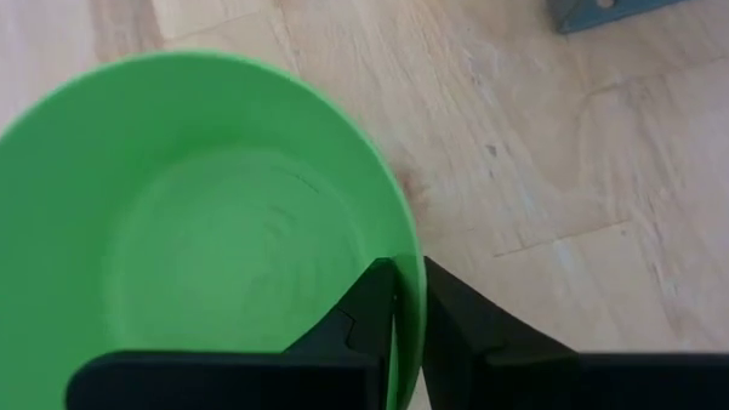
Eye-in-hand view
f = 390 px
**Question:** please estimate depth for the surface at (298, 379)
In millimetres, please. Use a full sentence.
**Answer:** From the viewpoint of this photo, the surface at (298, 379) is 33 mm away.

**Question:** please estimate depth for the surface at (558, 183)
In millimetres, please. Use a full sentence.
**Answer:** From the viewpoint of this photo, the surface at (558, 183) is 132 mm away.

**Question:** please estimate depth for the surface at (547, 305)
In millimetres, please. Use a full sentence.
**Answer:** From the viewpoint of this photo, the surface at (547, 305) is 128 mm away.

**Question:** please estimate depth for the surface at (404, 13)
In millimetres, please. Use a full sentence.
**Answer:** From the viewpoint of this photo, the surface at (404, 13) is 144 mm away.

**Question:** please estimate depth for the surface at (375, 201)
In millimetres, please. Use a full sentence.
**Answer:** From the viewpoint of this photo, the surface at (375, 201) is 112 mm away.

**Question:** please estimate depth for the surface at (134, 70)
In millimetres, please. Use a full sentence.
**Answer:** From the viewpoint of this photo, the surface at (134, 70) is 107 mm away.

